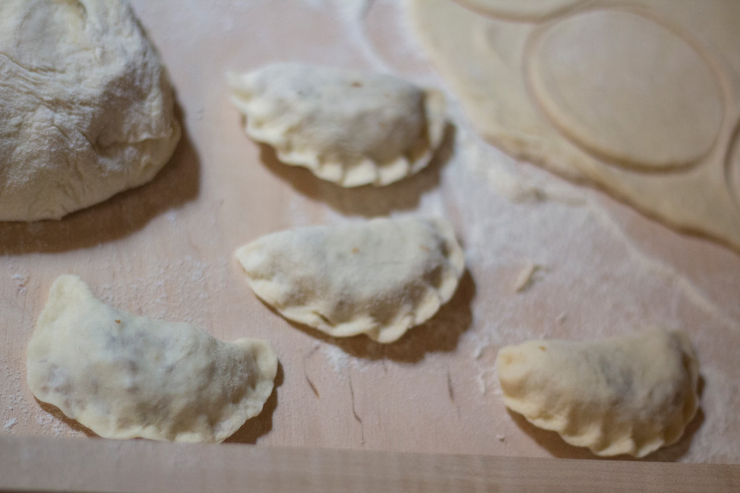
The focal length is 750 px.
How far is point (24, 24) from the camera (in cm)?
24.4
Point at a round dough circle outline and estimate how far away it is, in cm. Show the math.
Position in the image: (624, 120)
Endpoints: (526, 48), (716, 138)
Span in the image = sqrt((716 - 526)**2 + (138 - 48)**2) = 210 px
Physical span ~ 9.6 cm
Distance from the camera = focal length * physical span / span in the image = 750 * 9.6 / 210 = 34.3 cm
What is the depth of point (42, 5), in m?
0.250
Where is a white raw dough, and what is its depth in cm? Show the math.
Position in the image: (143, 371)
Endpoints: (29, 344), (264, 401)
Span in the image = sqrt((264 - 29)**2 + (401 - 344)**2) = 242 px
Physical span ~ 7.4 cm
Distance from the camera = focal length * physical span / span in the image = 750 * 7.4 / 242 = 22.9 cm
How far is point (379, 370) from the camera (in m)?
0.263
